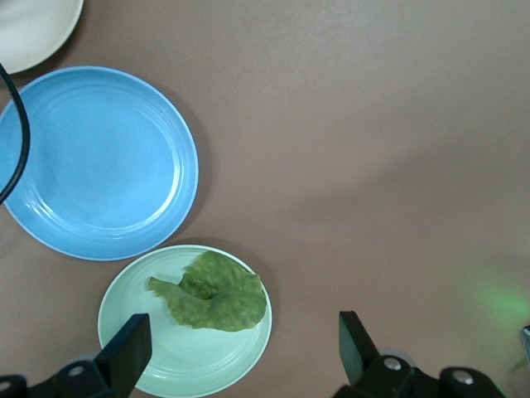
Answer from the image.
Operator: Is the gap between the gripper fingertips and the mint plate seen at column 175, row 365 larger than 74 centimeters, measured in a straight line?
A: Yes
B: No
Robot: B
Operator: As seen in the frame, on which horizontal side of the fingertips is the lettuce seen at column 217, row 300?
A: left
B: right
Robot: A
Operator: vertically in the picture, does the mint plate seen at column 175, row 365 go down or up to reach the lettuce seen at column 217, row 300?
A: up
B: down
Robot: A
